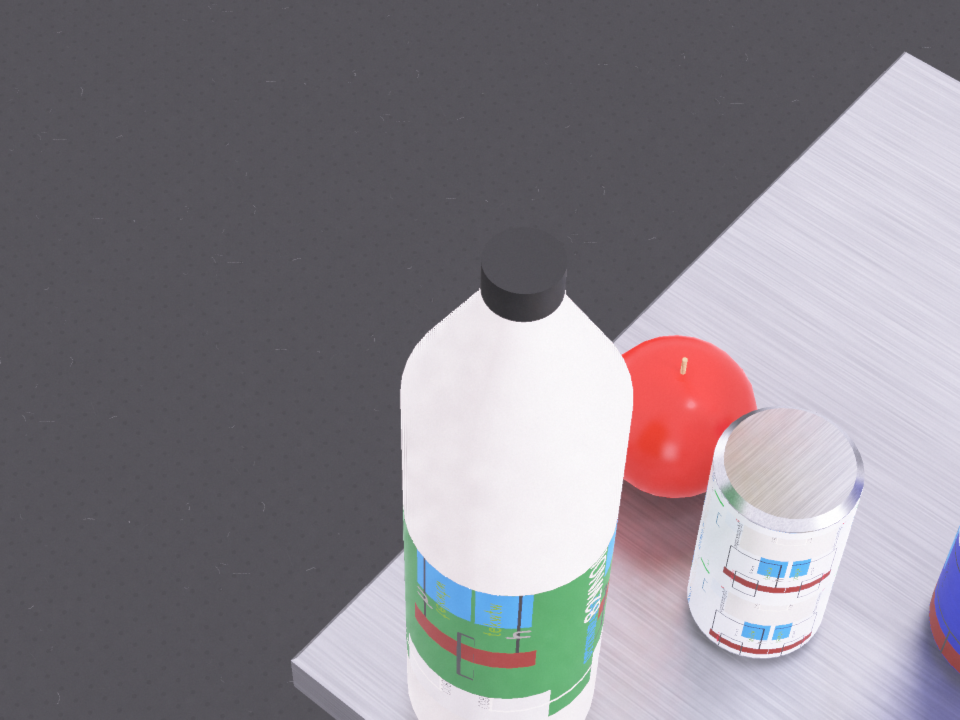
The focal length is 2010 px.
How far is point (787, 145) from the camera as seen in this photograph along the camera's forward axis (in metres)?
2.350

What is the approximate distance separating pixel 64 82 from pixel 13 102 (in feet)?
0.213

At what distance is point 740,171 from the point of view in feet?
7.626

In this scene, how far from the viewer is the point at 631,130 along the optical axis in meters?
2.360

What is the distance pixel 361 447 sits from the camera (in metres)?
2.088

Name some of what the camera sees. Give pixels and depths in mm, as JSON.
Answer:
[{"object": "can", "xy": [773, 530], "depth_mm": 861}]

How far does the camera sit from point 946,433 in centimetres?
103.5

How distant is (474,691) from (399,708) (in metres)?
0.081

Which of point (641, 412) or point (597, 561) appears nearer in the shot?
point (597, 561)

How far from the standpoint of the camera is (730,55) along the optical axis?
2.436m

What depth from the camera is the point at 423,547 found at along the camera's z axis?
0.801 metres

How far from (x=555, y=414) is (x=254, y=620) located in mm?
1287

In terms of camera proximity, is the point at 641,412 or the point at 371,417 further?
the point at 371,417

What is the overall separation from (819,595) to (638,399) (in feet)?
0.414

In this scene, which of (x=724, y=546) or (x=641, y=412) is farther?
(x=641, y=412)

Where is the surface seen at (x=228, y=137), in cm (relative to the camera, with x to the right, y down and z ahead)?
(-29.3, -25.9, 234.2)

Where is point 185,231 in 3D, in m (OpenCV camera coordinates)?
(-0.330, -0.144, 2.256)

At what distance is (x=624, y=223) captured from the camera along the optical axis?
2275 mm
